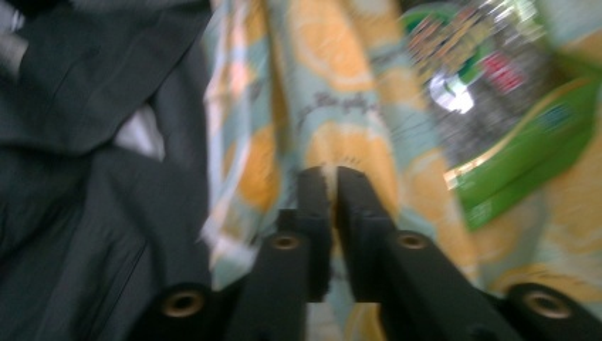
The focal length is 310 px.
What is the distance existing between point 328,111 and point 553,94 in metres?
0.11

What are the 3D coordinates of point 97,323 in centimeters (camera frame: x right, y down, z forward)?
(-13.7, 10.3, 20.6)

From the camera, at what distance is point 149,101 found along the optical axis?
248 mm

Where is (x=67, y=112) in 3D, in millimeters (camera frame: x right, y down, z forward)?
(-184, -45, 242)

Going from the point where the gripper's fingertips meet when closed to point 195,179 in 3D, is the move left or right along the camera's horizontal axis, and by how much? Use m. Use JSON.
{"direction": "left", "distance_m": 0.086}

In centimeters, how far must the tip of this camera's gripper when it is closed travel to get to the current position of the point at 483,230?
7.5

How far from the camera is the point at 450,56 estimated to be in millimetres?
152

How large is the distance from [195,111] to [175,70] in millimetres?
41

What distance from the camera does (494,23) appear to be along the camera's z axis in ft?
0.50

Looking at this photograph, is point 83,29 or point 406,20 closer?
point 406,20

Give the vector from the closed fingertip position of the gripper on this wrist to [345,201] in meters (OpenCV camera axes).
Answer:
(0.003, 0.002, -0.030)

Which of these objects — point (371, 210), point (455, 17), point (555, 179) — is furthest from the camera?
point (455, 17)

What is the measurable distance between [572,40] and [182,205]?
0.24m

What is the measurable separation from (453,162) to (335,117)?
70mm

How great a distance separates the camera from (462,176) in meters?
0.14

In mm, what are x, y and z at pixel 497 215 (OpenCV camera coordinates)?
(84, 19, 131)

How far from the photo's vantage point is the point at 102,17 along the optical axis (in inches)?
10.58

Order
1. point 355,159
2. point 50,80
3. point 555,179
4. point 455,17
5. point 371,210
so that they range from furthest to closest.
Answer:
point 50,80 > point 455,17 > point 555,179 > point 355,159 > point 371,210

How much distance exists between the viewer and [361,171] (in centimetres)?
9.8

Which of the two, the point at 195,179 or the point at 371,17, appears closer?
the point at 371,17

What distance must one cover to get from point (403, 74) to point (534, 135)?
0.06m

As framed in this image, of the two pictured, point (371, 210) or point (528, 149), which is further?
point (528, 149)

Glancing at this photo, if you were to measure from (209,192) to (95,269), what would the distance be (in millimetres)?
96

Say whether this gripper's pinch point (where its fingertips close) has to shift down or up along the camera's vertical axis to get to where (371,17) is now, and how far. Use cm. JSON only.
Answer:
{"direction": "up", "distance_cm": 7.9}

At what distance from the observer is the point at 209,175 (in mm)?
225

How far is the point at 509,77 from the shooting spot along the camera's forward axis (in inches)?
5.70

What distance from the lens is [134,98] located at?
9.57 inches
